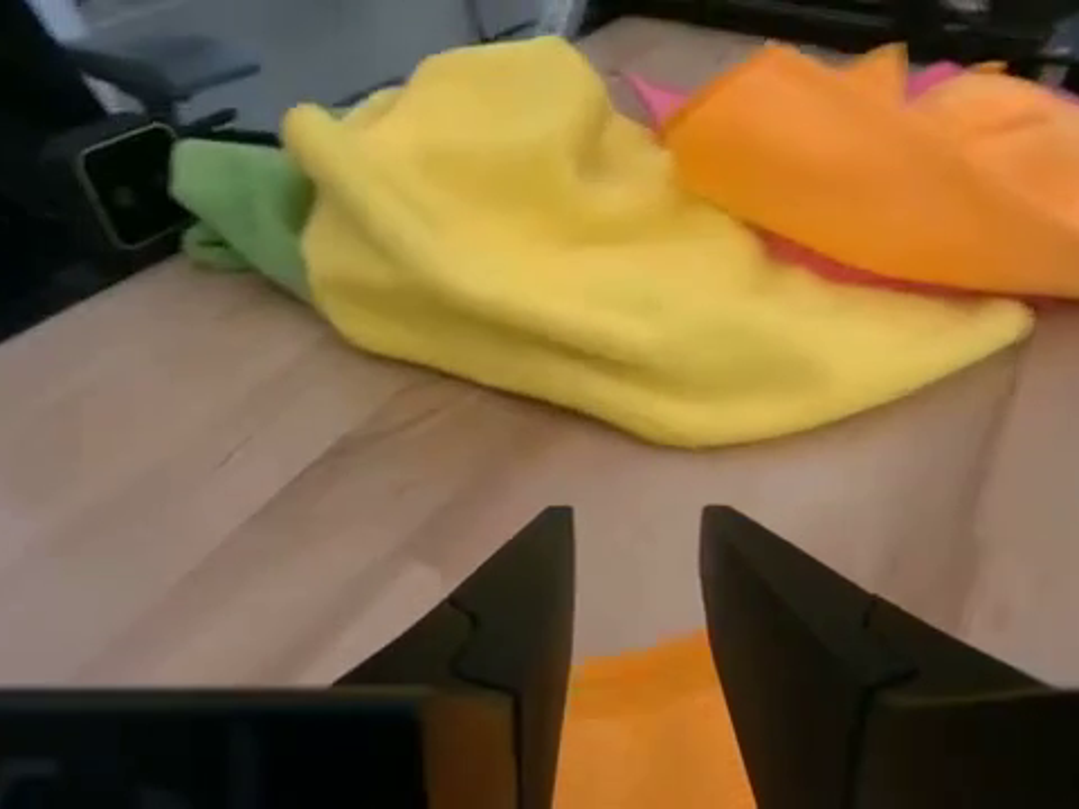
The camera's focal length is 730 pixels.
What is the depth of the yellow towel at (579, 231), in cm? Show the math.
True span ~ 25.6 cm
Edges: (284, 137), (978, 358)
Apparent span = sqrt((978 - 284)**2 + (358 - 137)**2) = 728 px
Distance = focal length * true span / apparent span = 730 * 25.6 / 728 = 25.7 cm
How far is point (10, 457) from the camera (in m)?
0.233
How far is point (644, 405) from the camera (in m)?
0.236
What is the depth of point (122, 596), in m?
0.196
